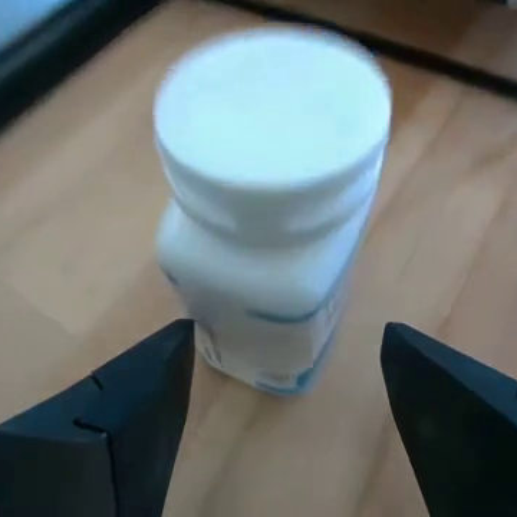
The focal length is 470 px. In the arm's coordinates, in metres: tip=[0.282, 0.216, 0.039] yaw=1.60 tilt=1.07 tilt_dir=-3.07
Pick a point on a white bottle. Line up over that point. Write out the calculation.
White bottle: at (275, 99)
Where the gripper would land: (290, 343)
Gap right in the image ≈ 0.000 m
Gap up in the image ≈ 0.021 m
Image right, in the arm's axes = (cos(yaw), sin(yaw)) = (cos(1.60), sin(1.60)) = (-0.029, 1.000)
Image up, in the arm's axes = (-sin(yaw), cos(yaw)) = (-1.000, -0.029)
Move = gap right * image right + gap up * image up = 0.000 * (-0.029, 1.000) + 0.021 * (-1.000, -0.029) = (-0.021, -0.001) m
Goal = tip + move = (0.282, 0.216) + (-0.021, -0.001) = (0.261, 0.215) m
Length of the move = sqrt((-0.021)^2 + (-0.001)^2) = 0.021 m
Already lined up (within 0.02 m)? 0.021 >= 0.02, so no
